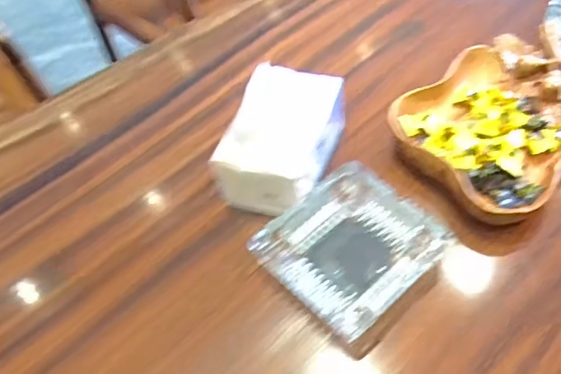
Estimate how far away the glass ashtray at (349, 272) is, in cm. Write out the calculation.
Endpoints: (271, 219), (386, 333)
True size ≈ 16.7 cm
Size in the image = √((386 - 271)² + (333 - 219)²) = 162 px
Focal length ≈ 510 px
Depth = focal length × true size / size in the image = 510 × 16.7 / 162 = 52.6 cm
